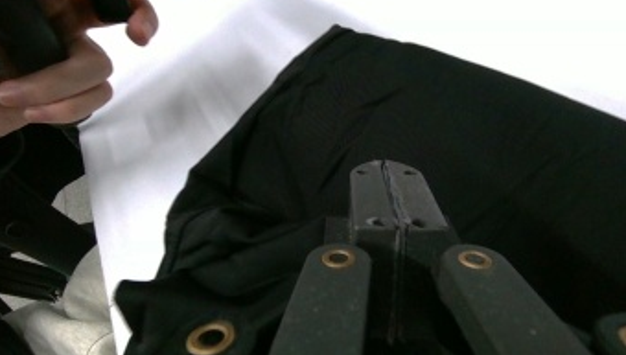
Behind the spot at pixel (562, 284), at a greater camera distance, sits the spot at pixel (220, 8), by 21.0 cm.
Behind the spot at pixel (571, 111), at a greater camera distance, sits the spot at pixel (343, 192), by 3.7 cm.
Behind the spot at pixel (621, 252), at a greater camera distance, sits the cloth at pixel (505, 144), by 3.3 cm.
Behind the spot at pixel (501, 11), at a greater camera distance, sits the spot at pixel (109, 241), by 7.7 cm.
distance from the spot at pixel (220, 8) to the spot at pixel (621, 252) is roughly 31.2 cm
